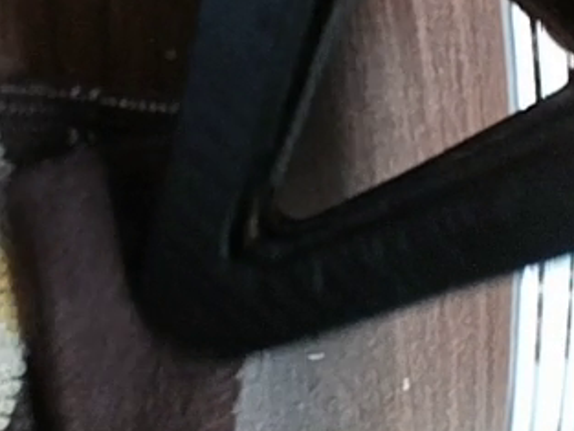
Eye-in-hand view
Need the farther of pixel x=501, y=424 and pixel x=134, y=290 from the camera. Reply in plain English. Pixel x=501, y=424 lies farther out.
Work out how far pixel x=61, y=28 is from the camera's viewpoint. A rough figure will do. Reply in plain English. Approximately 72mm.
Depth ordering question: pixel x=110, y=85 in front of pixel x=516, y=384 relative to the camera? yep
Tell which is farther away: pixel x=105, y=206 or pixel x=329, y=151. Reply in plain English. My answer is pixel x=329, y=151.
Say how far pixel x=501, y=424 is from pixel x=329, y=151. A rough figure will do. Reply in plain English. About 120mm.
If you measured straight from pixel x=110, y=85 to pixel x=134, y=290 with a ruler, what would you get? A rough figure will do. Reply in plain English. I'd say 27mm.
